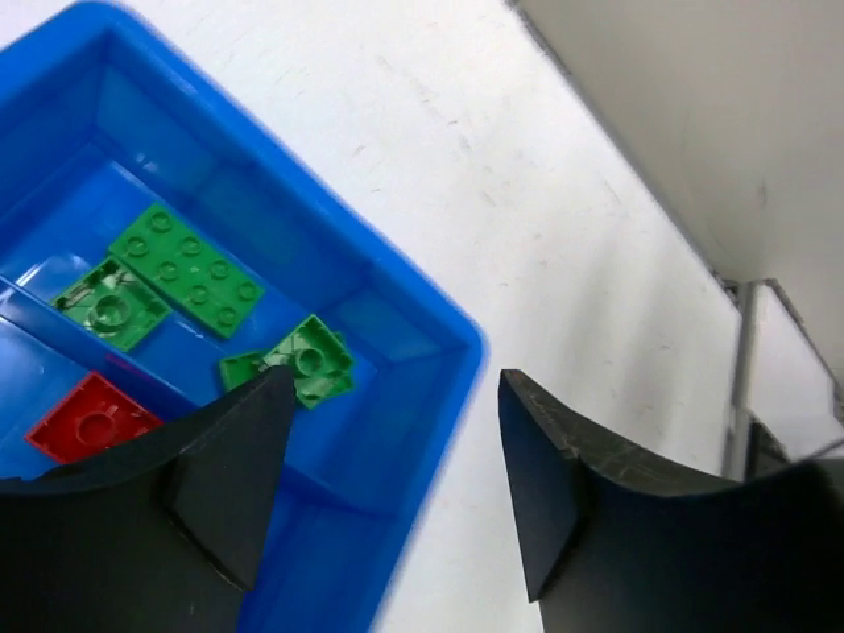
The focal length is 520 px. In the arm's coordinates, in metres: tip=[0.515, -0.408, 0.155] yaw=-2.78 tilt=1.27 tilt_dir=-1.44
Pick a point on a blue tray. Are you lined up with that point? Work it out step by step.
Blue tray: pixel (115, 128)
Going straight down, the gripper lands at: (247, 421)
Offset right in the image ≈ -0.078 m
Offset up in the image ≈ 0.113 m
Image right, in the arm's axes = (cos(yaw), sin(yaw)) = (cos(-2.78), sin(-2.78)) = (-0.935, -0.354)
Image up, in the arm's axes = (-sin(yaw), cos(yaw)) = (0.354, -0.935)
Move = offset right × image right + offset up × image up = -0.078 × (-0.935, -0.354) + 0.113 × (0.354, -0.935) = (0.113, -0.078) m
Target = tip + move = (0.515, -0.408) + (0.113, -0.078) = (0.628, -0.486) m
Length of the move = √(0.113² + (-0.078)²) = 0.137 m
Lined up (within 0.02 m)? 0.137 ≥ 0.02, so no
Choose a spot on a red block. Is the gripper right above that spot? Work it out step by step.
Red block: pixel (98, 418)
Going straight down, the gripper lands at: (247, 421)
Offset right in the image ≈ -0.064 m
Offset up in the image ≈ -0.007 m
Image right, in the arm's axes = (cos(yaw), sin(yaw)) = (cos(-2.78), sin(-2.78)) = (-0.935, -0.354)
Image up, in the arm's axes = (-sin(yaw), cos(yaw)) = (0.354, -0.935)
Move = offset right × image right + offset up × image up = -0.064 × (-0.935, -0.354) + (-0.007) × (0.354, -0.935) = (0.057, 0.029) m
Target = tip + move = (0.515, -0.408) + (0.057, 0.029) = (0.572, -0.379) m
Length of the move = √(0.057² + 0.029²) = 0.064 m
Lined up (within 0.02 m)? 0.064 ≥ 0.02, so no
